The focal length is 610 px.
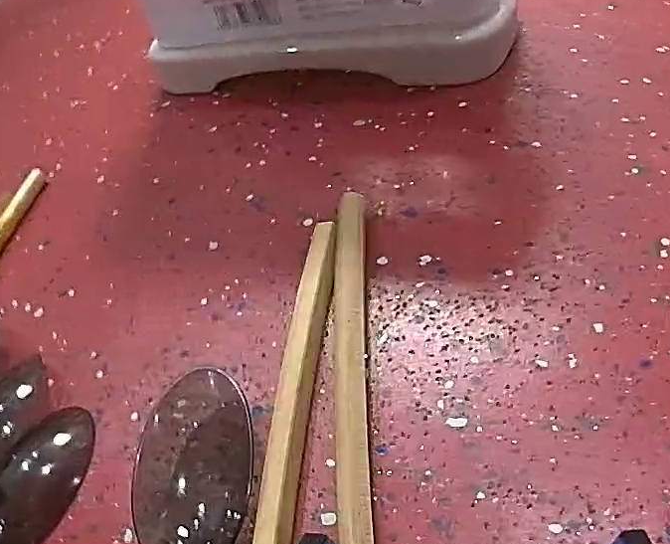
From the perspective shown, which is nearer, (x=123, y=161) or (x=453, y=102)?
(x=453, y=102)

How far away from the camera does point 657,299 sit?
5.68 inches

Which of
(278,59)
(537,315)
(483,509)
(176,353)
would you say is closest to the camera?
(483,509)

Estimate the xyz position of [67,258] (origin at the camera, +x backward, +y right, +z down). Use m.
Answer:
(-0.213, -0.100, -0.009)

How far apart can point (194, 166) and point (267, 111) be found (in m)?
0.036

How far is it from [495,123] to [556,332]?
0.087m

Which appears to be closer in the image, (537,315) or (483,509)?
(483,509)

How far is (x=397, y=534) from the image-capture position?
0.124m

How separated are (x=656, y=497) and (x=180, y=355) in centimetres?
13.0

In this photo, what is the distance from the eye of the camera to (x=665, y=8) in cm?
23.8

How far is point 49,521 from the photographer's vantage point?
0.481ft

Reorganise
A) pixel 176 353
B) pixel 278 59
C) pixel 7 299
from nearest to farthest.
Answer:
pixel 176 353
pixel 7 299
pixel 278 59

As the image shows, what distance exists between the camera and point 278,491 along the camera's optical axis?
0.132 m

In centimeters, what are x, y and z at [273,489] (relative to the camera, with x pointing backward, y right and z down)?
(-13.2, -1.5, 4.8)

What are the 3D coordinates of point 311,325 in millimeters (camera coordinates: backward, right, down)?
(-160, -6, 14)

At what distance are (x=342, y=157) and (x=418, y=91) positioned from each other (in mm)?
42

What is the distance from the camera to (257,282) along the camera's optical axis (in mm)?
179

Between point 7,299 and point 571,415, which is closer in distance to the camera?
point 571,415

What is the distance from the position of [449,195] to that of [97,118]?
18.1 centimetres

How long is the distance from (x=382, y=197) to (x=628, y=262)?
0.076 metres

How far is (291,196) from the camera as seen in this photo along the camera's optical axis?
199mm

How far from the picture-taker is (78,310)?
19.3 centimetres

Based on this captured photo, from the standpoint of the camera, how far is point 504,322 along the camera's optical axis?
0.495ft
